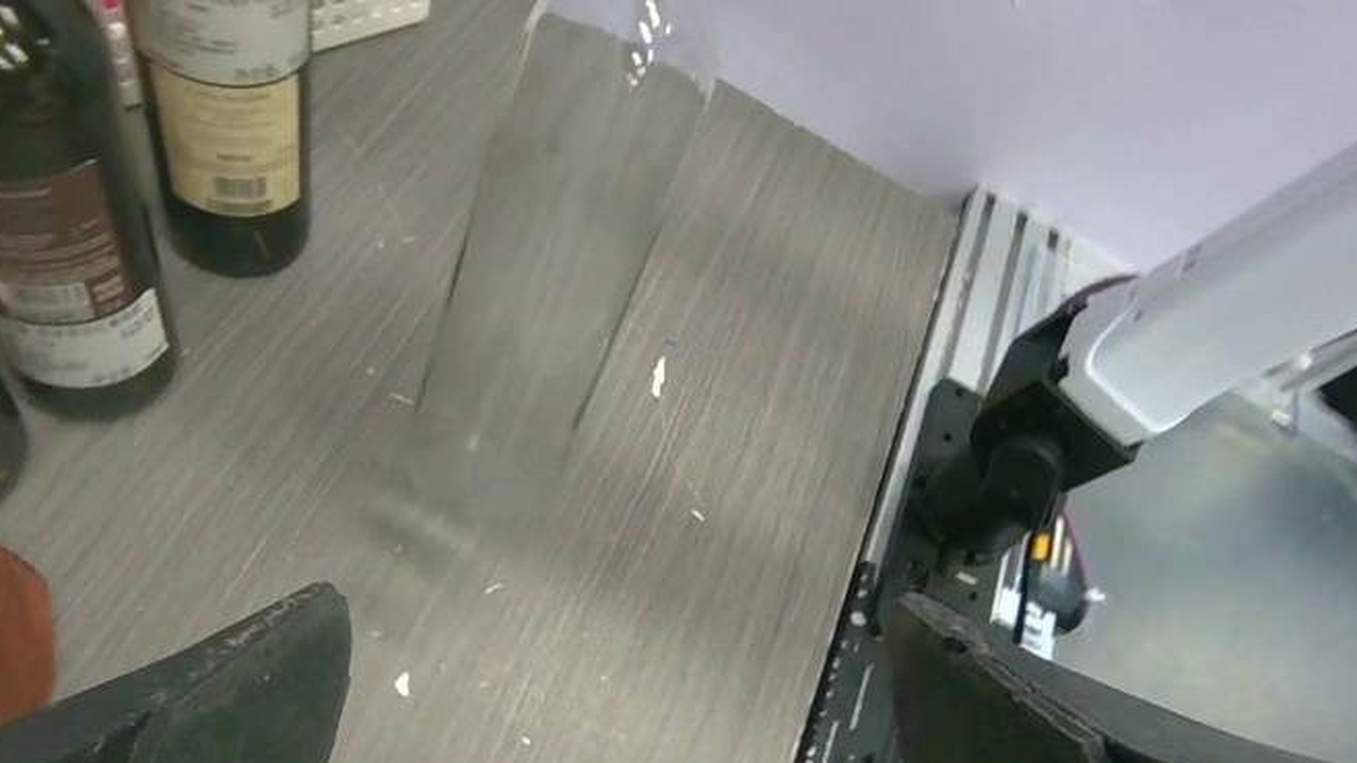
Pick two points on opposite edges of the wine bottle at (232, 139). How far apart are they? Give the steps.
True span: about 6.6 cm
Edge pixels: (151, 139), (306, 139)
Span in pixels = 306 - 151 = 155 px
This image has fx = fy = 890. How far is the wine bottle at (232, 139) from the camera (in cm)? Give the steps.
Distance from the camera = focal length * true span / span in pixels = 890 * 6.6 / 155 = 37.9 cm
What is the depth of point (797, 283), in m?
0.606
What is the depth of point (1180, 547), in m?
0.605
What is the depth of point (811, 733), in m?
0.469
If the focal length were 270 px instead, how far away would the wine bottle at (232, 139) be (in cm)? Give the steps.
Distance from the camera = focal length * true span / span in pixels = 270 * 6.6 / 155 = 11.5 cm
